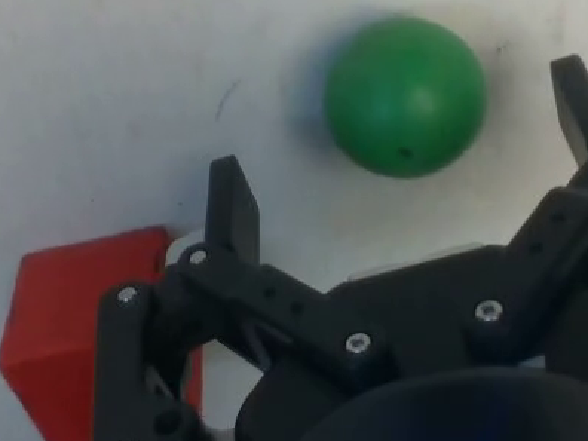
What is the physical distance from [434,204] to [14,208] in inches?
5.41

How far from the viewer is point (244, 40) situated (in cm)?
26.0

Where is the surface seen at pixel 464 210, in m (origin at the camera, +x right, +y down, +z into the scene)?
(0.057, -0.003, 0.304)

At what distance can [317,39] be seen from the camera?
0.857 ft

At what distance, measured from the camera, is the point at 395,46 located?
23.4cm

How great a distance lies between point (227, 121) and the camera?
276 millimetres

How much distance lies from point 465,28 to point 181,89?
84mm

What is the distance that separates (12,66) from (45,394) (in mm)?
98

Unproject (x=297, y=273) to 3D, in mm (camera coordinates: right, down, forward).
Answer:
(1, 19, 317)

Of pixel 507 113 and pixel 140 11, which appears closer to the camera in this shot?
pixel 140 11

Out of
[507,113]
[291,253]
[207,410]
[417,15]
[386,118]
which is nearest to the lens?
[386,118]

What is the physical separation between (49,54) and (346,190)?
101 millimetres

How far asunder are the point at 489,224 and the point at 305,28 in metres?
0.098

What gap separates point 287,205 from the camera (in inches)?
11.74

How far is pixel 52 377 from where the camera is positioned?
0.268 metres

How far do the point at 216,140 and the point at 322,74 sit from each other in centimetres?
3.9

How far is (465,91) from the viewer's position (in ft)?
0.772

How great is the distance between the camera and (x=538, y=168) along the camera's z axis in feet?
0.970

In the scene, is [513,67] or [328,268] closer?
[513,67]

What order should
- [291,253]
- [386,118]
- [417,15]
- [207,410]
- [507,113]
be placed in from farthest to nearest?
[207,410] → [291,253] → [507,113] → [417,15] → [386,118]

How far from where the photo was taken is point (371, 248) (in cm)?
31.2

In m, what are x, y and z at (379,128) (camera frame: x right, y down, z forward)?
(0.022, -0.024, 0.235)

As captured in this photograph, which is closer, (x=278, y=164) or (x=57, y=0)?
(x=57, y=0)
